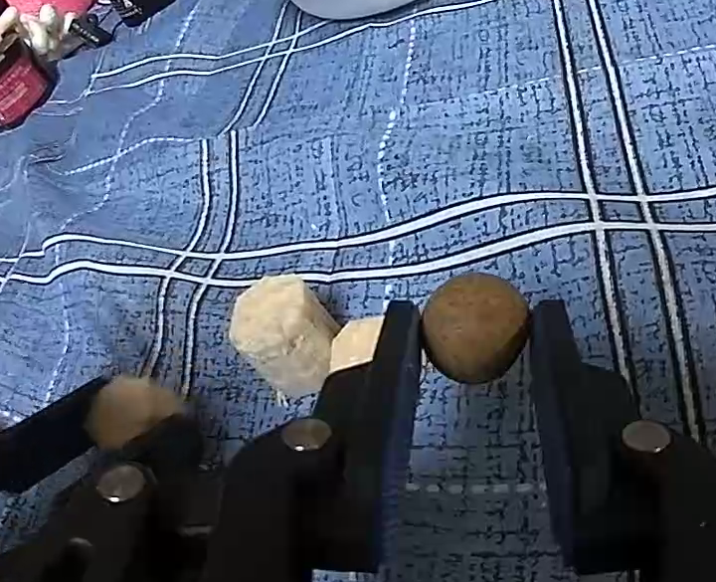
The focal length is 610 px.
| nearer to lens (the surface at [151, 337] / the surface at [294, 518]) | the surface at [294, 518] |
| the surface at [544, 194] to the surface at [648, 439] straight line | 11.8 centimetres |
| distance camera to the surface at [557, 74] | 21.3 centimetres |
| shallower of the surface at [676, 140] and the surface at [648, 439] | the surface at [648, 439] |
| nearer of the surface at [91, 231] and the surface at [544, 194] | the surface at [544, 194] |
| the surface at [91, 231] ↔ the surface at [151, 337] distance | 8.2 centimetres |
